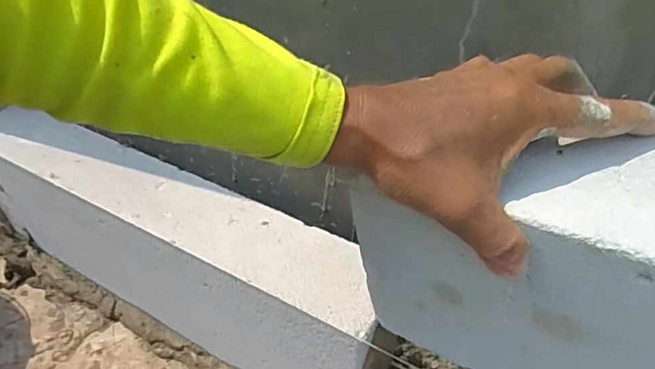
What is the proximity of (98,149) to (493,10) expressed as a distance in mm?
502

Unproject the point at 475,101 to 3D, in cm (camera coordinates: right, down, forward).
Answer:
(7.1, -4.0, 25.4)

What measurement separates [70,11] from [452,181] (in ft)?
0.614

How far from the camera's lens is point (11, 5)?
0.203 m

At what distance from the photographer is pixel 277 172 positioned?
56.0 cm

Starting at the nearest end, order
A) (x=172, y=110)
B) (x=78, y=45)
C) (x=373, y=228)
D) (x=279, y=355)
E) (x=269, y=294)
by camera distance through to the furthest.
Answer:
(x=78, y=45) → (x=172, y=110) → (x=373, y=228) → (x=269, y=294) → (x=279, y=355)

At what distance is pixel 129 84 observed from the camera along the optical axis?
0.230 metres

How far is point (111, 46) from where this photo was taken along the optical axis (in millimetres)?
219

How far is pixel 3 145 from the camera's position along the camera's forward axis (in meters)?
0.639

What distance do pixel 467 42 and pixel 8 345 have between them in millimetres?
696

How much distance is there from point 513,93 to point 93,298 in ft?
2.151

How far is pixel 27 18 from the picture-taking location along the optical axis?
0.208 metres

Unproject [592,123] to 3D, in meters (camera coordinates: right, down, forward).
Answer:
(0.128, -0.029, 0.257)

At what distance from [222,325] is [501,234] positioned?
0.398 m

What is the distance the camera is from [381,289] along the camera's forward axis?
384 millimetres

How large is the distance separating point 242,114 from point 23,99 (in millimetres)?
106

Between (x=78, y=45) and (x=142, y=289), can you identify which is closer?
(x=78, y=45)

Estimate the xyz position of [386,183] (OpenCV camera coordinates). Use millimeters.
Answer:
(29, 0, 257)

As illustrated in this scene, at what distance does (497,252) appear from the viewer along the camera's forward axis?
25.3cm

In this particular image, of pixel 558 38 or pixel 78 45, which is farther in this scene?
pixel 558 38

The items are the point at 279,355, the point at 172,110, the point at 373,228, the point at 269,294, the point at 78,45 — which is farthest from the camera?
the point at 279,355

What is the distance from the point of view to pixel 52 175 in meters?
0.589
